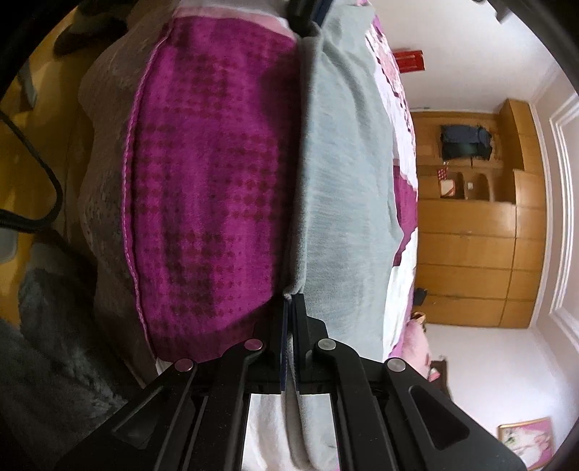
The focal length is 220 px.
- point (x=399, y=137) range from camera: 42.8 cm
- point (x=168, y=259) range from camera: 7.0 cm
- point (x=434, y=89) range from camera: 191.9 cm
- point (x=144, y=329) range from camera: 6.7 cm
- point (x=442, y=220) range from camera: 227.7 cm
